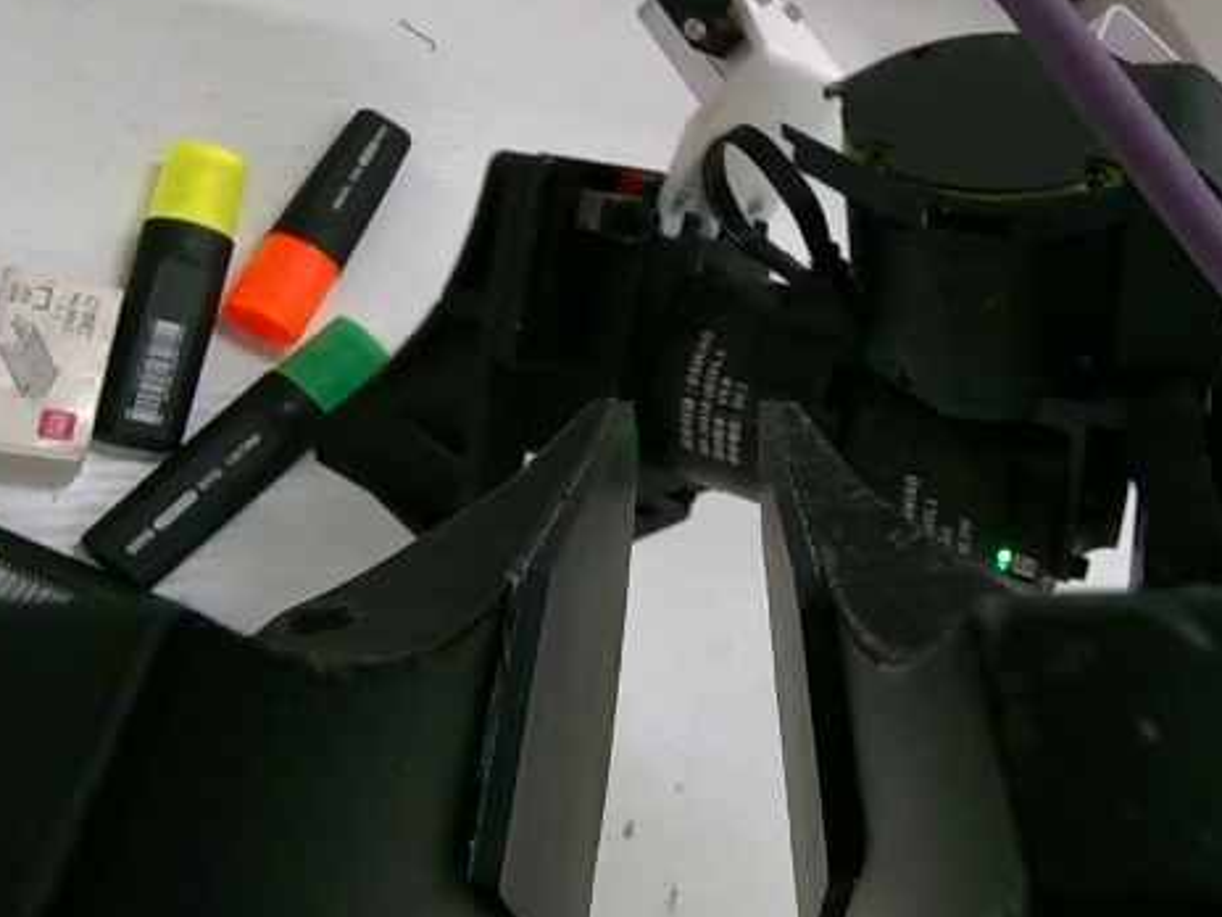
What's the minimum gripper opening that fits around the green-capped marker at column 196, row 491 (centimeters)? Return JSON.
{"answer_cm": 2.5}
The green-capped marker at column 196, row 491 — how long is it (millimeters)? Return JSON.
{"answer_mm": 103}
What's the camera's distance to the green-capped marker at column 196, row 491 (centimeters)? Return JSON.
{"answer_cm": 29.8}
